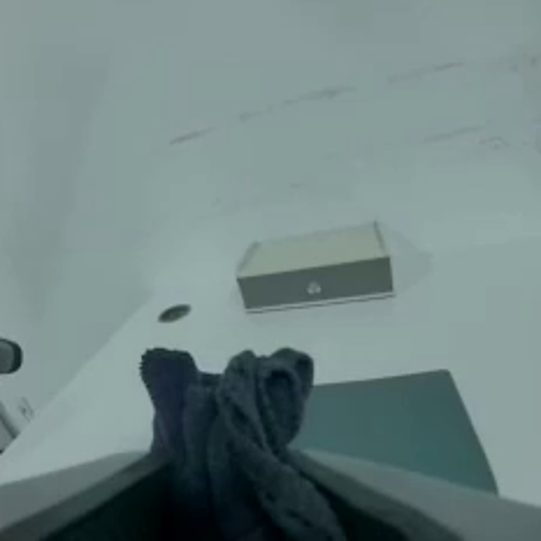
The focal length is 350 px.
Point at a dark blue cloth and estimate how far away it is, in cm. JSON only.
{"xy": [237, 498], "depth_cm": 8.9}
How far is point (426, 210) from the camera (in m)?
0.53
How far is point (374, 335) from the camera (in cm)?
41.3
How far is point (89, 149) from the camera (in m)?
0.66
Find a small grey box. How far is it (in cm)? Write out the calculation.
Location: (347, 263)
Edge pixels: (237, 276), (389, 258)
Span in pixels = √((389 - 237)² + (276 - 258)²) = 153 px
Real span ≈ 22.3 cm
Distance from the camera = focal length · real span / span in pixels = 350 · 22.3 / 153 = 51.0 cm
